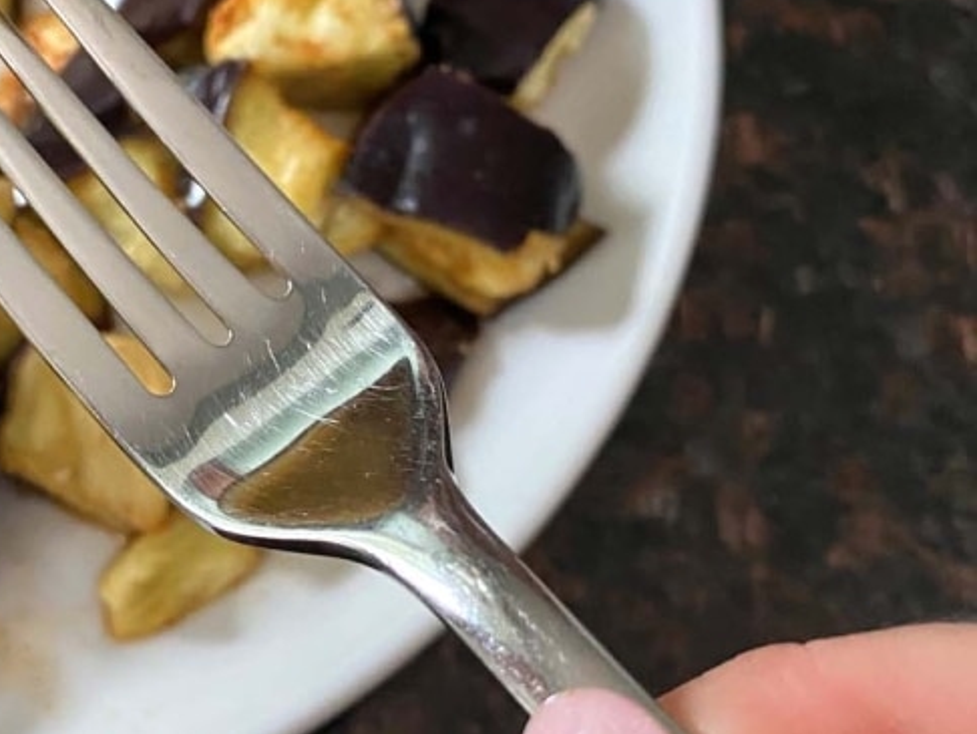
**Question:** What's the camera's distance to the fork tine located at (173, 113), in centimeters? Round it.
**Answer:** Roughly 23 cm.

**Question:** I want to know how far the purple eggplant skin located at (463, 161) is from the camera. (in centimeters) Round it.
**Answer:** Roughly 27 cm.

